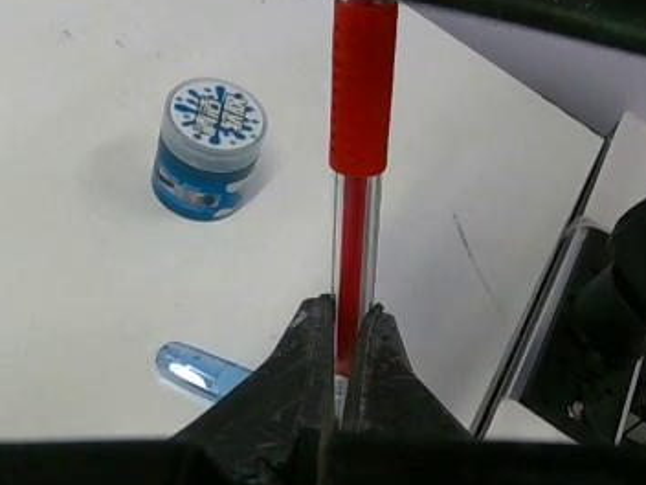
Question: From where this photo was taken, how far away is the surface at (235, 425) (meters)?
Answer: 0.086

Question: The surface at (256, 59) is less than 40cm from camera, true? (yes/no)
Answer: no

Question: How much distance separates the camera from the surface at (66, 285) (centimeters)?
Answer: 43.3

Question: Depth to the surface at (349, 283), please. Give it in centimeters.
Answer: 14.1

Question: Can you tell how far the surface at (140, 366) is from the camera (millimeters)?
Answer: 417

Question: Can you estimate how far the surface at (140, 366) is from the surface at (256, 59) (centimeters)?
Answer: 29.0

